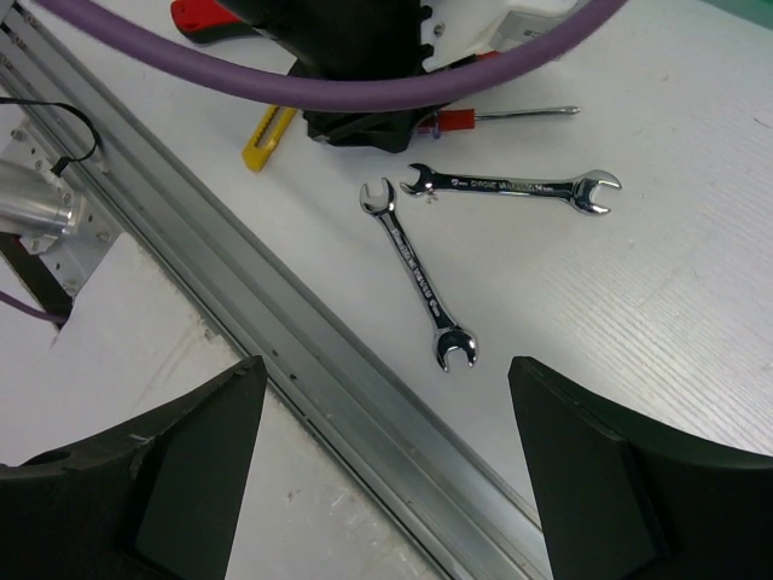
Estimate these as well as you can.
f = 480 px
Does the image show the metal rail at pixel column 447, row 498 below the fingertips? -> Yes.
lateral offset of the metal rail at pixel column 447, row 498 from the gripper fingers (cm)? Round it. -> 4 centimetres to the right, roughly.
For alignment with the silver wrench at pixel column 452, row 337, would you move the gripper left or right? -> Hmm, right.
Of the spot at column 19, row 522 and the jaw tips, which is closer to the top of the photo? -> The jaw tips are nearer the top of the photo than the spot at column 19, row 522.
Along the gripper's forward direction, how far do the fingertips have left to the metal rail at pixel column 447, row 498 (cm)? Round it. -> Estimated 3 centimetres.
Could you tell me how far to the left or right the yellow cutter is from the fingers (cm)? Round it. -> I'd say 11 centimetres to the left.
